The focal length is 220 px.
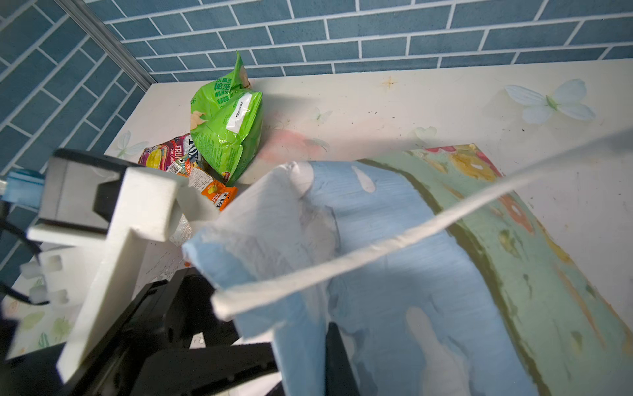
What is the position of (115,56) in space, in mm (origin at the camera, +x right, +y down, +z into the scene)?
(-530, -360, 577)

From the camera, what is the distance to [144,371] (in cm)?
7.7

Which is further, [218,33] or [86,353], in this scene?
[218,33]

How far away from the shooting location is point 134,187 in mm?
97

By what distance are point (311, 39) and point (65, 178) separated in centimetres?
48.4

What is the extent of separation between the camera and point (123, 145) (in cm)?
54.6

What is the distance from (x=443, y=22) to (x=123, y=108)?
2.576 feet

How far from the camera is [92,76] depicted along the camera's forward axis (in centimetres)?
54.3

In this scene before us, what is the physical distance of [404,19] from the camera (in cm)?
39.3

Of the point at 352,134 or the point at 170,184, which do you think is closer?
the point at 170,184

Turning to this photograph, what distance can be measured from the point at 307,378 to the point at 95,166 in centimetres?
11.5

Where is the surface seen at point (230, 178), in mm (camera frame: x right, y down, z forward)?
(-159, -45, 398)

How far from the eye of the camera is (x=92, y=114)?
0.55 metres

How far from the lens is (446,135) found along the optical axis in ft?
1.20

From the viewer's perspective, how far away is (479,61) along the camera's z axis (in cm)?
42.1

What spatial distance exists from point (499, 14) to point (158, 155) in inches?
24.87

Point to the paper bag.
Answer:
[394, 212]

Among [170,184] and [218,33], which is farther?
[218,33]
